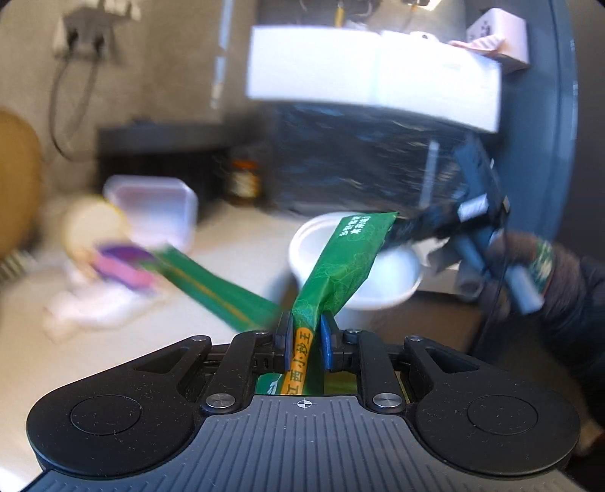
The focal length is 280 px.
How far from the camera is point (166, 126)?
443mm

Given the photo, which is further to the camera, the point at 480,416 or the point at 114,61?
the point at 114,61

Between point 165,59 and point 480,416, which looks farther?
point 165,59

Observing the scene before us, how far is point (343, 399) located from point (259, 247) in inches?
18.11

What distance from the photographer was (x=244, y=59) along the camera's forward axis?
2.387 ft

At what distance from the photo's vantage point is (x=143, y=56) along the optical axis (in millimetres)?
641

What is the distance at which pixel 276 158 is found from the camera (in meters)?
0.601

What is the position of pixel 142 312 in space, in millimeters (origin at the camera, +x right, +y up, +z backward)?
(-199, -77, -304)

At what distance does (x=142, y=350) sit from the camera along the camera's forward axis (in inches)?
9.80

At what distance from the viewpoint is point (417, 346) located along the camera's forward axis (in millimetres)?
85

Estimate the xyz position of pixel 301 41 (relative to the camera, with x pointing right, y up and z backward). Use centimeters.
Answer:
(-0.4, 42.1, -45.6)

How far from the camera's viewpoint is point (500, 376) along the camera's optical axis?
2.33 inches

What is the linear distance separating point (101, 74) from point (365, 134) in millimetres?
730

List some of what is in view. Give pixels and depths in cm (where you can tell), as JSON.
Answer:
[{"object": "white cloth", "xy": [87, 303], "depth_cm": 29.4}, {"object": "beige counter", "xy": [114, 341], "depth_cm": 25.0}, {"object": "white tray", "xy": [155, 208], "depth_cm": 47.2}, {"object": "long green snack wrapper", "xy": [337, 273], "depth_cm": 16.0}, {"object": "pink-purple sponge", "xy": [125, 265], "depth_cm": 31.3}, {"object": "bowl", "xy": [382, 276]}]

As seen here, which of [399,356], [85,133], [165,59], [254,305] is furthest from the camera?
[165,59]

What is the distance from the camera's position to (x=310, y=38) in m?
0.451

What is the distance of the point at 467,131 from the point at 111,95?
3.053ft

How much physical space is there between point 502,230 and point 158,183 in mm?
498
